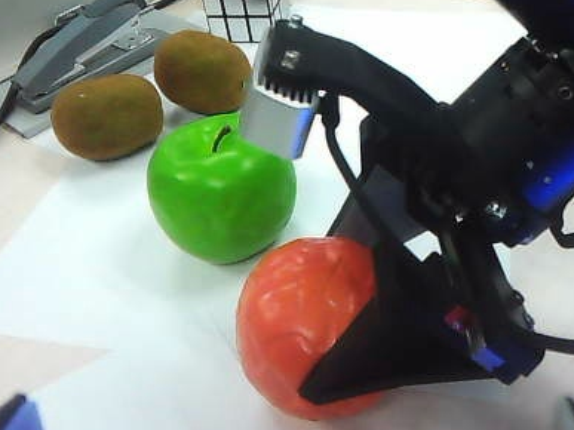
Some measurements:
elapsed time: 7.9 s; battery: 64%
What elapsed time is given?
7.9 s
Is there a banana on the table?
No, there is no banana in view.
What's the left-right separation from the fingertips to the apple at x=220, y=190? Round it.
Left: 0.06 metres
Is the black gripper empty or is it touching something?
The black gripper is touching the round red object.
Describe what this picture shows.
A black robot gripper is at a round red fruit-like object on white paper, with a green apple, two brown kiwi-like fruits, a stapler and part of a grid-patterned cube nearby.
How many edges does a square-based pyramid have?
A square-based pyramid has eight edges.
